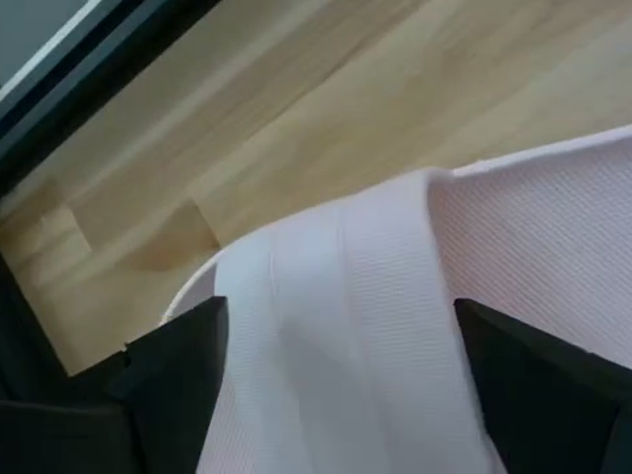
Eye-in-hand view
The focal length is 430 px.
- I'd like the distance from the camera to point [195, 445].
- roughly 3.2 in
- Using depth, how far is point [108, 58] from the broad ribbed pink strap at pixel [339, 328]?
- roughly 5.6 in
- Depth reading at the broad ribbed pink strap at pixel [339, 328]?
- roughly 4.3 in
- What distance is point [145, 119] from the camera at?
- roughly 7.0 in
